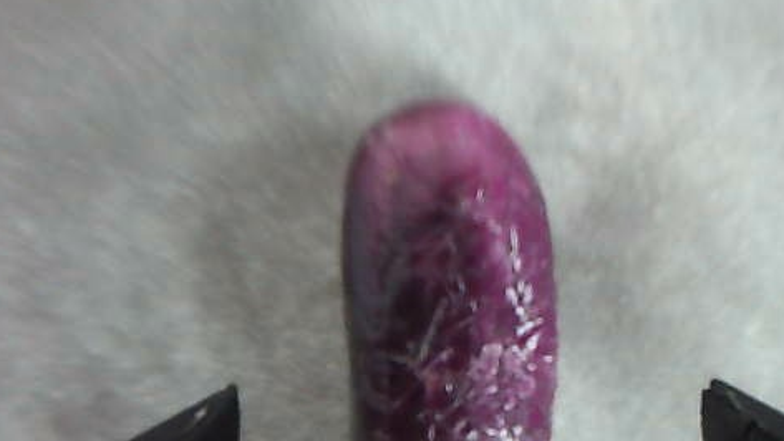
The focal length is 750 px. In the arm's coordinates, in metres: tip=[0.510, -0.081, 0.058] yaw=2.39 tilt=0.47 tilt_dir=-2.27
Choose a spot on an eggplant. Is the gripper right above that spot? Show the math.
Eggplant: at (451, 388)
Going straight down, the gripper lands at: (472, 405)
Error right in the image ≈ -0.004 m
Error up in the image ≈ 0.003 m
Image right, in the arm's axes = (cos(yaw), sin(yaw)) = (cos(2.39), sin(2.39)) = (-0.731, 0.683)
Image up, in the arm's axes = (-sin(yaw), cos(yaw)) = (-0.683, -0.731)
Move = error right × image right + error up × image up = -0.004 × (-0.731, 0.683) + 0.003 × (-0.683, -0.731) = (0.001, -0.005) m
New position = tip + move = (0.510, -0.081) + (0.001, -0.005) = (0.511, -0.086) m
Distance to move = √(0.001² + (-0.005)²) = 0.005 m
Lined up (within 0.02 m)? 0.005 < 0.02, so yes
